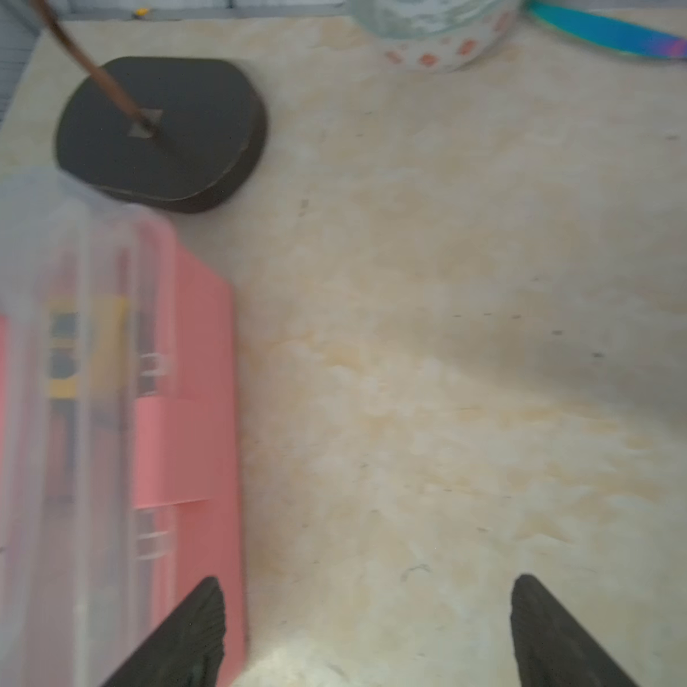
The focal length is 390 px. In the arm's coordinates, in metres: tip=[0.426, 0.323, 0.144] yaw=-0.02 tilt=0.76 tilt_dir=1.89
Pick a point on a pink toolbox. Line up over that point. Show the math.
Pink toolbox: at (32, 427)
Going straight down, the gripper lands at: (442, 508)
Gap right in the image ≈ -0.145 m
Gap up in the image ≈ 0.036 m
Image right, in the arm's axes = (cos(yaw), sin(yaw)) = (cos(-0.02), sin(-0.02)) = (1.000, -0.020)
Image up, in the arm's axes = (-sin(yaw), cos(yaw)) = (0.020, 1.000)
Move = gap right × image right + gap up × image up = -0.145 × (1.000, -0.020) + 0.036 × (0.020, 1.000) = (-0.144, 0.039) m
New position = tip + move = (0.426, 0.323) + (-0.144, 0.039) = (0.282, 0.362) m
Distance to move = √((-0.144)² + 0.039²) = 0.149 m
Already lined up (within 0.02 m)? 0.149 ≥ 0.02, so no
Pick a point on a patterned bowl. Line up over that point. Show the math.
Patterned bowl: at (433, 34)
Going straight down, the gripper lands at: (442, 508)
Gap right in the image ≈ 0.010 m (measured in the arm's xy plane; from this camera angle, the point appears left of the landing spot)
Gap up in the image ≈ 0.265 m
Image right, in the arm's axes = (cos(yaw), sin(yaw)) = (cos(-0.02), sin(-0.02)) = (1.000, -0.020)
Image up, in the arm's axes = (-sin(yaw), cos(yaw)) = (0.020, 1.000)
Move = gap right × image right + gap up × image up = 0.010 × (1.000, -0.020) + 0.265 × (0.020, 1.000) = (0.015, 0.265) m
New position = tip + move = (0.426, 0.323) + (0.015, 0.265) = (0.441, 0.588) m
Distance to move = √(0.015² + 0.265²) = 0.265 m
Already lined up (within 0.02 m)? 0.265 ≥ 0.02, so no
